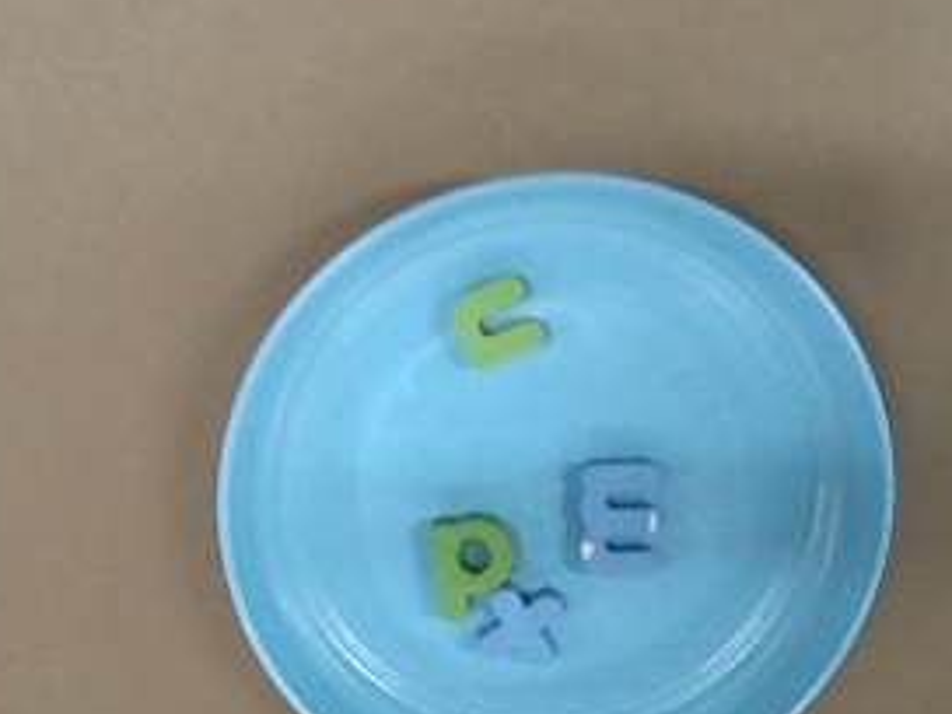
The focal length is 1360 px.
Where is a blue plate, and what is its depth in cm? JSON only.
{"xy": [561, 533], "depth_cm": 42.4}
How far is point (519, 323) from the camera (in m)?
0.404
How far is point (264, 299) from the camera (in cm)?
40.8
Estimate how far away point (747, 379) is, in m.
0.415
